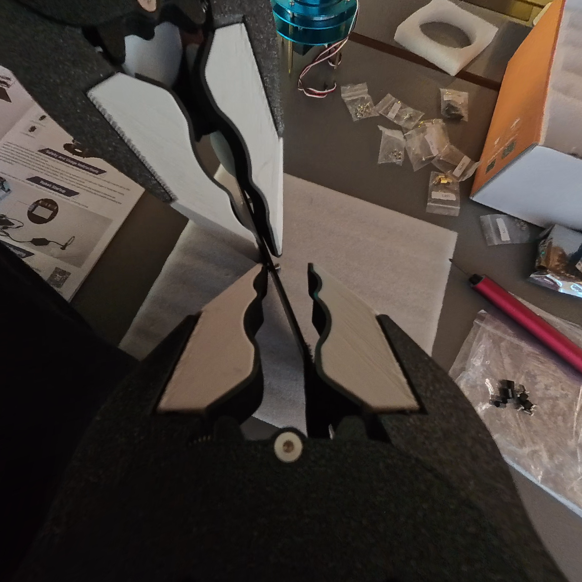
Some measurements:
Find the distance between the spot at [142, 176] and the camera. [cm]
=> About 9.7 cm
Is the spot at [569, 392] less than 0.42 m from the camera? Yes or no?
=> Yes
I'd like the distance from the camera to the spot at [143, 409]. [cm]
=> About 6.3 cm
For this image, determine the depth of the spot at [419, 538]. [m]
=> About 0.040 m
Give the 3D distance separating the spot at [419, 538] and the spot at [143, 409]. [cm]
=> About 6.4 cm
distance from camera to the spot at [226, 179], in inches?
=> About 12.5 in
